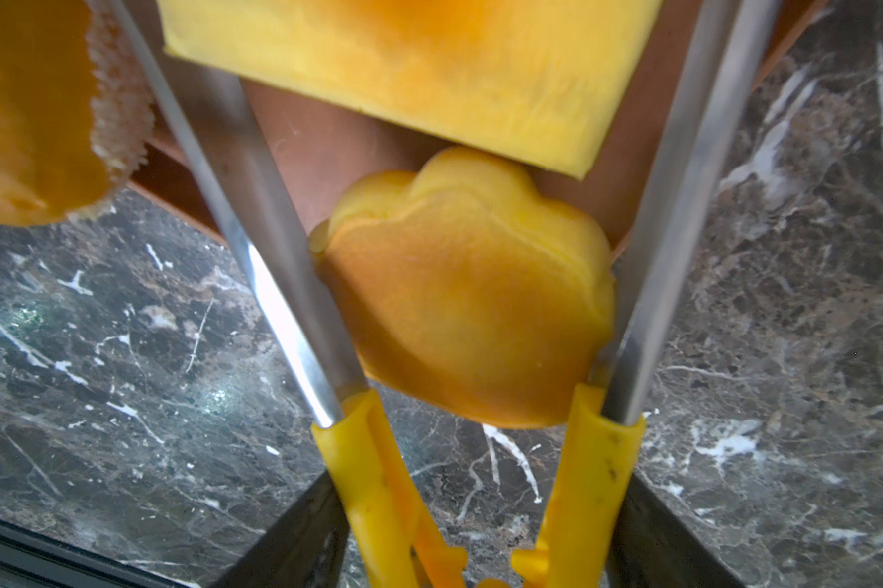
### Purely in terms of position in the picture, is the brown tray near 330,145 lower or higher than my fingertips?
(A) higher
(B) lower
A

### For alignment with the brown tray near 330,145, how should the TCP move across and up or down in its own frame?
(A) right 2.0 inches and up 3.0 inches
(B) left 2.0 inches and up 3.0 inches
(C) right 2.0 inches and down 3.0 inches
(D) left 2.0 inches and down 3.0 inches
B

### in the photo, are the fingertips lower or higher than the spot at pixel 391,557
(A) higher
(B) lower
A

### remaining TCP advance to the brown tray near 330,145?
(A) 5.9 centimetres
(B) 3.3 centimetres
A

